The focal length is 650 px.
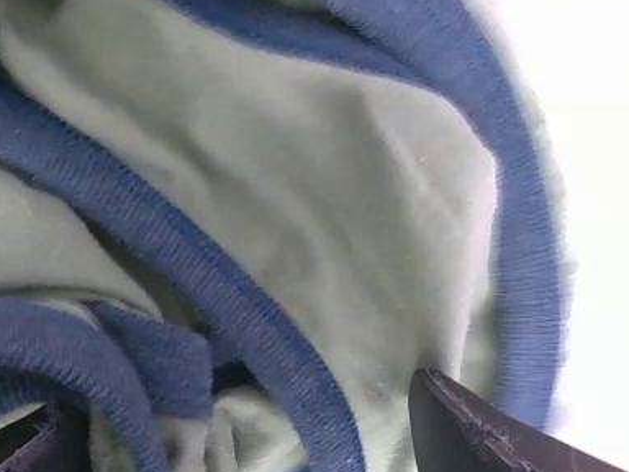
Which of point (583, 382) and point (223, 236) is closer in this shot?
point (223, 236)

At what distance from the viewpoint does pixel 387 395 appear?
141 mm

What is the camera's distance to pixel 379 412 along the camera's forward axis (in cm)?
14.1

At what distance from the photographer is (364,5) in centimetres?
11.7

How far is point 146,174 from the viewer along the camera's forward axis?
0.378ft

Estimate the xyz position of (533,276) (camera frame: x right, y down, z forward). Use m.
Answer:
(0.051, 0.010, 0.152)

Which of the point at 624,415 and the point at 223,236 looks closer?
the point at 223,236

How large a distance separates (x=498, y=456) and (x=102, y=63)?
0.090 m

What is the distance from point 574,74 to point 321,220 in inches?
2.92

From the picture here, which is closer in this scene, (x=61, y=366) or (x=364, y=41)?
(x=61, y=366)

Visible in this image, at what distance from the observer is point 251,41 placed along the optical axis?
11.4cm

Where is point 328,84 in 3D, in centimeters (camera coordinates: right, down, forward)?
(0.2, -2.7, 11.9)

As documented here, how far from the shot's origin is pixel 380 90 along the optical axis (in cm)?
12.2

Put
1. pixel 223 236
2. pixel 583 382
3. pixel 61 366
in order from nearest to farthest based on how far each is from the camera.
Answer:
pixel 61 366 → pixel 223 236 → pixel 583 382

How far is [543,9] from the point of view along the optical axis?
5.86 inches

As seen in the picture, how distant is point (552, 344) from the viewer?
0.519 ft

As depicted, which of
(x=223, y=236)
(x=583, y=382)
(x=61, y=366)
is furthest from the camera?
(x=583, y=382)

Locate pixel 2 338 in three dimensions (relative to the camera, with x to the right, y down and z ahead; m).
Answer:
(-0.048, 0.016, 0.096)

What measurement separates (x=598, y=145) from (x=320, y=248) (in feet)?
0.270

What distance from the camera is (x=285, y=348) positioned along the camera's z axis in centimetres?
12.7

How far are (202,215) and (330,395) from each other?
4.5cm

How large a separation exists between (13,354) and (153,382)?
0.085ft

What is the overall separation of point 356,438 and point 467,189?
5.7 centimetres
